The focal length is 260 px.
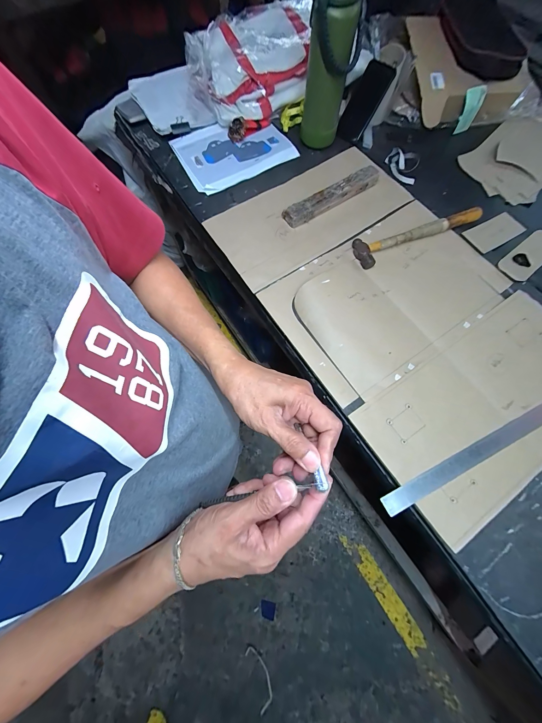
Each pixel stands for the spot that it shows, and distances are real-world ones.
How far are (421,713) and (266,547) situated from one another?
162.0 cm

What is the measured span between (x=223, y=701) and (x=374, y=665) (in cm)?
61.7

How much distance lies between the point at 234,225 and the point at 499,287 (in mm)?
610

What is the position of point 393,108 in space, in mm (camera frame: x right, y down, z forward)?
(348, -719, 752)

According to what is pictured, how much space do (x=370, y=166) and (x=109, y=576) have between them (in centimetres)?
90.6

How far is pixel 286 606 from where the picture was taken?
1144 millimetres

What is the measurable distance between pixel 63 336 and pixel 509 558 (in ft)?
2.187

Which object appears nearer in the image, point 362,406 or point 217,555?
point 217,555

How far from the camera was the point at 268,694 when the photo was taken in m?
1.051

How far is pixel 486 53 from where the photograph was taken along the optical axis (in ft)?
2.267

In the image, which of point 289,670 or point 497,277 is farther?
point 289,670

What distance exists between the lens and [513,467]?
46.3 cm

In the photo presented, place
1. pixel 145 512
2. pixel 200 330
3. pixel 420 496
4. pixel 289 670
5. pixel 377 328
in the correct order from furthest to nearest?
pixel 289 670
pixel 377 328
pixel 420 496
pixel 200 330
pixel 145 512

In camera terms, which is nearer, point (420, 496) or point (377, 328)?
point (420, 496)

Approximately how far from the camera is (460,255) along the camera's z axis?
599mm

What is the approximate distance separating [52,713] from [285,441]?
1740 millimetres

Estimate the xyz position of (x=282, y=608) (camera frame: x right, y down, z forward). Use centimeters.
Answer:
(4.9, 106.8, 114.3)

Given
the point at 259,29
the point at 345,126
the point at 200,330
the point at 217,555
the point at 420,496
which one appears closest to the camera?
the point at 217,555

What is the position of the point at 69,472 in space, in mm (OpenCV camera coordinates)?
(-124, 68, 163)

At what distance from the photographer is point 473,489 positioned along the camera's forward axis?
0.455 m

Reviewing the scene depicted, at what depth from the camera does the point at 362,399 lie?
1.637ft

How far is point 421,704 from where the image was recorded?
3.489 feet

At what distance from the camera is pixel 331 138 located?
27.89 inches
